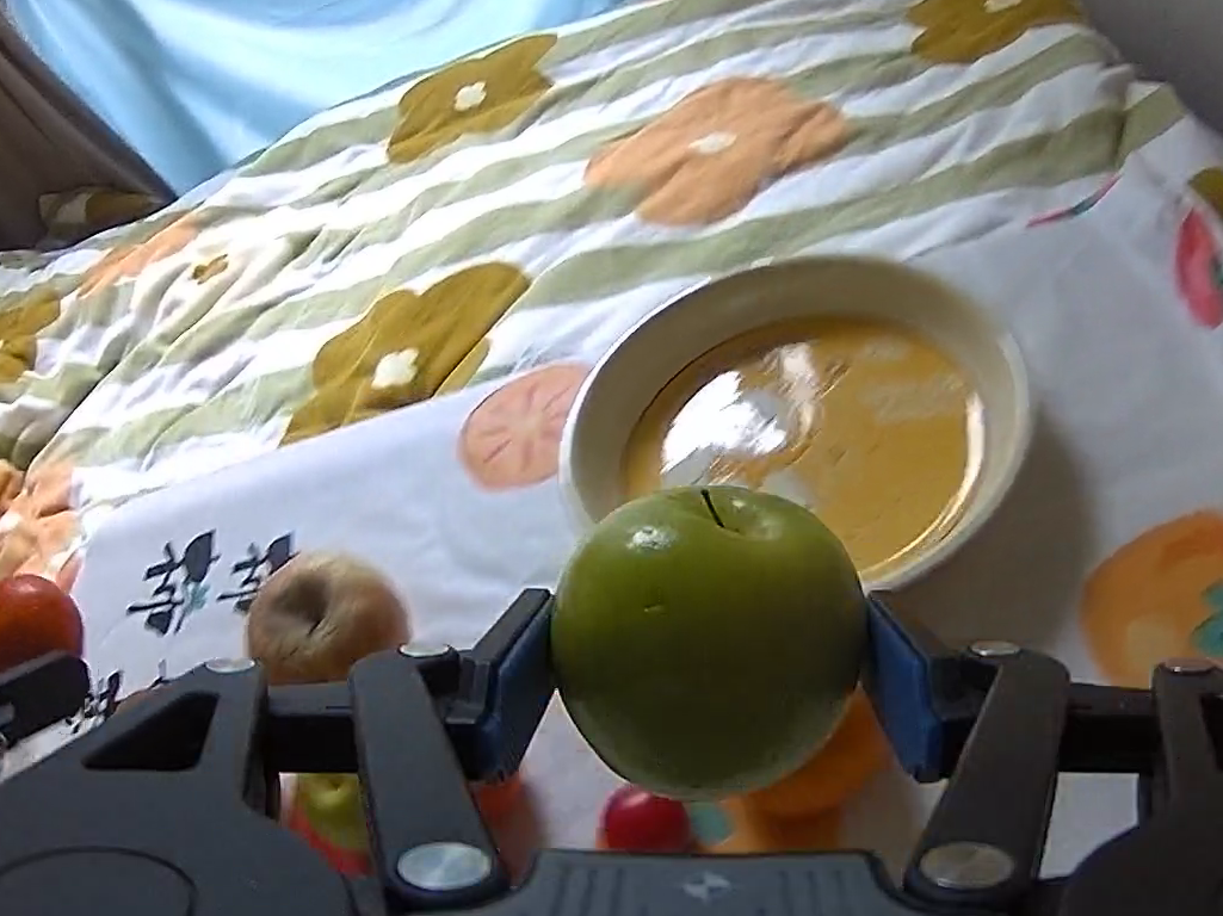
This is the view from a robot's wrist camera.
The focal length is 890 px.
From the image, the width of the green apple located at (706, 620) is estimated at 4.5 cm.
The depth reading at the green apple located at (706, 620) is 11.7 cm.
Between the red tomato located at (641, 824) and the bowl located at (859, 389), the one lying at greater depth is the bowl.
